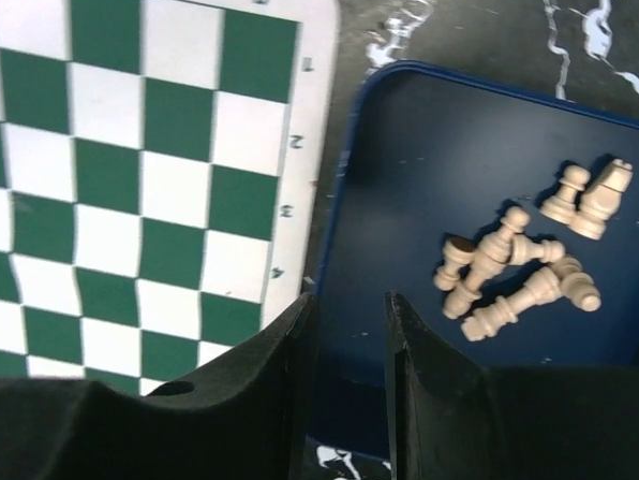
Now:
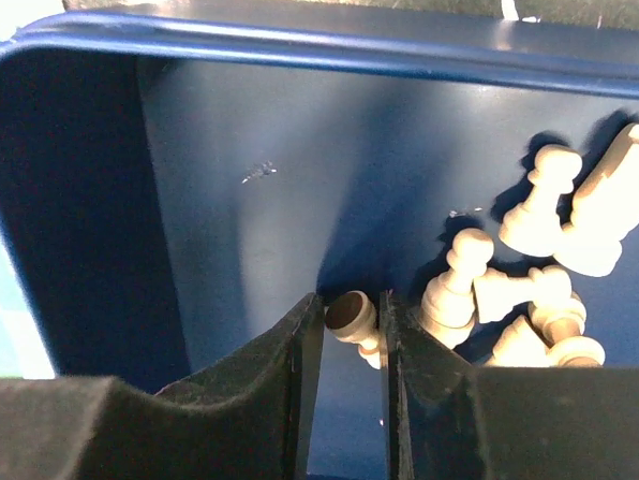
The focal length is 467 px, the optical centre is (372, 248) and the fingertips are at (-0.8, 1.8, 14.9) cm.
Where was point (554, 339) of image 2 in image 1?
[564, 275]
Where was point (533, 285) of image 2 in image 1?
[544, 249]
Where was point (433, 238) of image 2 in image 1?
[493, 211]
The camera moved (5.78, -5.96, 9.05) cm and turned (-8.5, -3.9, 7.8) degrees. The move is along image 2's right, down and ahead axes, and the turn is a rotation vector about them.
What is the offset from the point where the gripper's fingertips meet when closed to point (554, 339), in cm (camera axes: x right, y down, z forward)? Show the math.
In image 1: (564, 275)
Lens distortion: small
Without the rotation = (564, 275) rotated by (8.5, 3.9, -7.8) degrees = (601, 176)
Shift in y = 176 − 339 = -163 px
Pixels from centre = 176 − 248 = -72 px
Depth = (focal length × move down − pixels from centre × move ahead) / shift = (467 × (-5.96) − (-72) × 9.05) / (-163) = (-2783.32 − (-651.6)) / (-163) = -2131.72 / (-163) = 13.1 cm
Right of the camera = (x − centre x) × depth / focal length = (554 − 372) × 13.1 / 467 = 5.1 cm
Down from the camera = (y − centre y) × depth / focal length = (339 − 248) × 13.1 / 467 = 2.6 cm
From the fingertips = (right, down, depth) − fingertips = (5.1, 2.6, 13.1) − (-0.8, 1.8, 14.9) = (5.9, 0.8, -1.8) cm
Would the fingertips close on that exact spot? no
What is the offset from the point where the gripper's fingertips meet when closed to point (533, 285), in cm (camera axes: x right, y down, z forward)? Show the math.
In image 1: (544, 249)
Lens distortion: small
Without the rotation = (544, 249) rotated by (8.5, 3.9, -7.8) degrees = (578, 152)
Shift in y = 152 − 285 = -133 px
Pixels from centre = 152 − 248 = -96 px
Depth = (focal length × move down − pixels from centre × move ahead) / shift = (467 × (-5.96) − (-96) × 9.05) / (-133) = (-2783.32 − (-868.8)) / (-133) = -1914.52 / (-133) = 14.4 cm
Right of the camera = (x − centre x) × depth / focal length = (533 − 372) × 14.4 / 467 = 5.0 cm
Down from the camera = (y − centre y) × depth / focal length = (285 − 248) × 14.4 / 467 = 1.1 cm
From the fingertips = (right, down, depth) − fingertips = (5.0, 1.1, 14.4) − (-0.8, 1.8, 14.9) = (5.8, -0.7, -0.5) cm
Would the fingertips close on that exact spot? no
